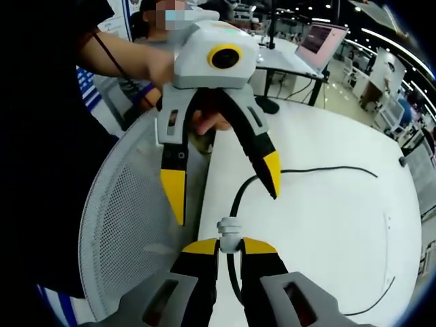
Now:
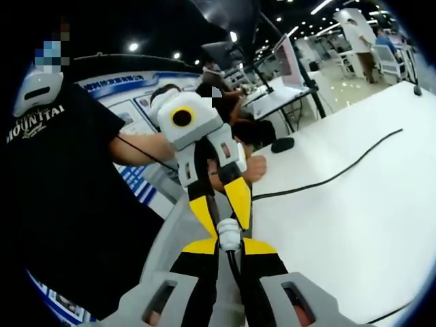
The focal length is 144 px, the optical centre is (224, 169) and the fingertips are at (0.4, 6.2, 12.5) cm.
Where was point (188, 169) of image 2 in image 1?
[173, 119]
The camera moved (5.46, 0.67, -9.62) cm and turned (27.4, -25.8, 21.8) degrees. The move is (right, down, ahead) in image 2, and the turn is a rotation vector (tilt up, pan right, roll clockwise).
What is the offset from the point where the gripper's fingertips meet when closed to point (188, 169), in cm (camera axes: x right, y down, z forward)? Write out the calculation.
Same point in image 1: (173, 119)
Lens distortion: small
Corrected for the turn = (173, 119) rotated by (-27.4, 25.8, -21.8) degrees = (239, 199)
Disparity in x = 239 - 188 = 51 px
Pixels from centre = 239 - 224 = 15 px
Depth = (focal length · move right - pixels from centre · move ahead) / disparity = (144 · 5.46 - 15 · (-9.62)) / 51 = (786.24 - (-144.3)) / 51 = 930.54 / 51 = 18.2 cm
Right of the camera ≈ -4.7 cm
Down from the camera ≈ 0.1 cm
Offset = (right, down, depth) - fingertips = (-4.7, 0.1, 18.2) - (0.4, 6.2, 12.5) = (-5.1, -6.1, 5.7) cm
Between the fingers? no
